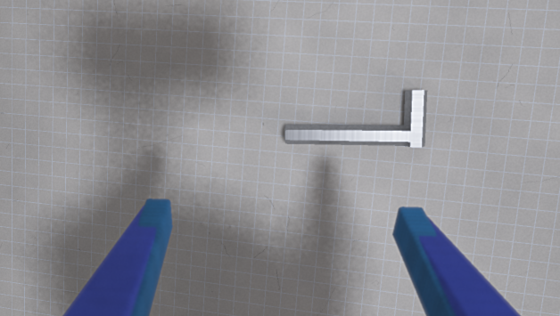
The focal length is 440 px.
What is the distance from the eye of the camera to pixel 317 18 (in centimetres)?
20.6

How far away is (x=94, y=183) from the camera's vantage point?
22.9cm

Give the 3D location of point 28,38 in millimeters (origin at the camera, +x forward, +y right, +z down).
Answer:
(220, -134, -64)

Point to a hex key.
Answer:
(368, 132)

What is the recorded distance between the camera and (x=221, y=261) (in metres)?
0.229

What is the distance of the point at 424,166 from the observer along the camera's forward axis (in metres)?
0.212

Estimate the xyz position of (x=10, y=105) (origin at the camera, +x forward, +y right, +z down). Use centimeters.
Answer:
(22.6, -14.7, -2.9)

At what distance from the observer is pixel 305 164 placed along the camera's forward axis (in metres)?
0.217

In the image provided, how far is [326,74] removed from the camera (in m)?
0.210

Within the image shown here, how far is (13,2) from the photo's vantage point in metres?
0.218

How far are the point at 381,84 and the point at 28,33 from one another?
185mm

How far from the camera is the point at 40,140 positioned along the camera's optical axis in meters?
0.228
